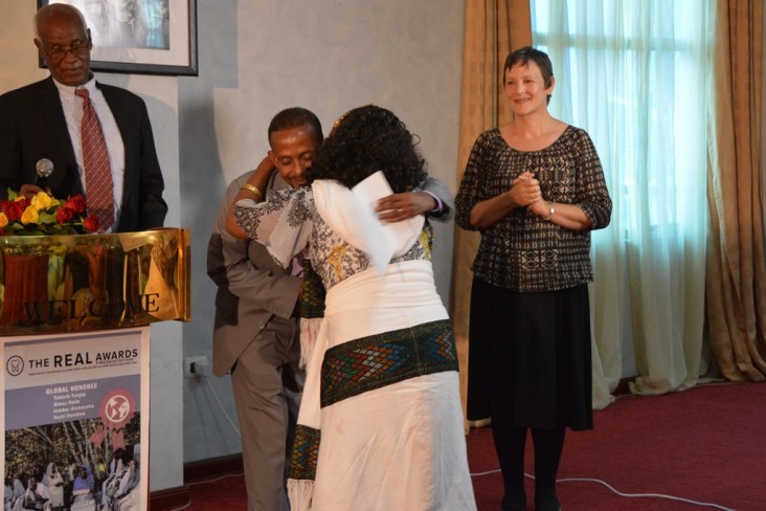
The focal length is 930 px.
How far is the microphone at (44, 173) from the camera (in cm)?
218.6
